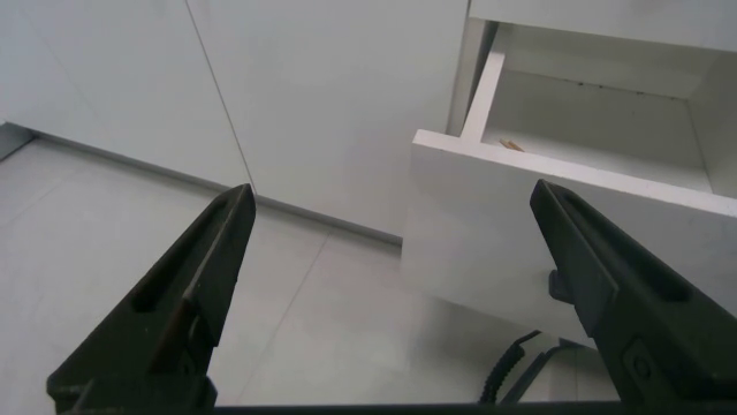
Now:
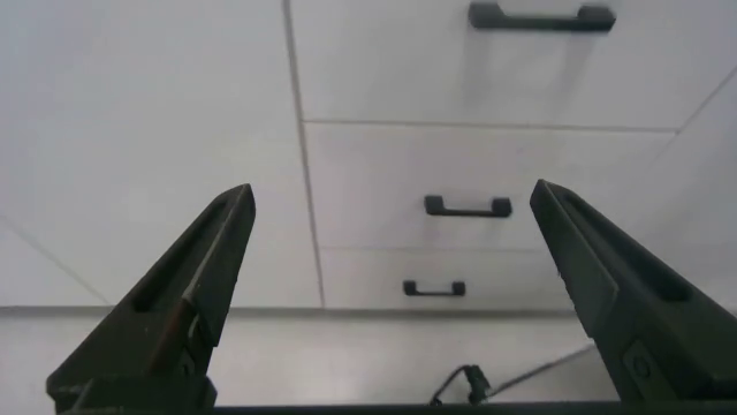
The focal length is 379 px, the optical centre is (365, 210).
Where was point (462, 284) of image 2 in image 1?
hidden
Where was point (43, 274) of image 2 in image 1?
[222, 147]
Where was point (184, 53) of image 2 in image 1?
out of view
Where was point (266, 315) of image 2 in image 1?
[375, 241]
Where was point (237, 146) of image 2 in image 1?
[406, 37]
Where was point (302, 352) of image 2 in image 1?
[399, 281]
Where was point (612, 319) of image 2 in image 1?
on the gripper
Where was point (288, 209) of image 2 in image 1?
[430, 114]
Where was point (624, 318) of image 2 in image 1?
on the gripper
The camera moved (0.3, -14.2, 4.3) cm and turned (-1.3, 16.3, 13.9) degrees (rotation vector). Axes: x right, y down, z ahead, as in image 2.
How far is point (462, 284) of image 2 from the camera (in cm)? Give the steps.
In image 1: hidden, so can't triangulate
Depth by eye ≈ 63.3 cm
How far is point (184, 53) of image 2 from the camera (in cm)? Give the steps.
In image 1: out of view, so can't triangulate
Depth by eye ≈ 31.0 cm
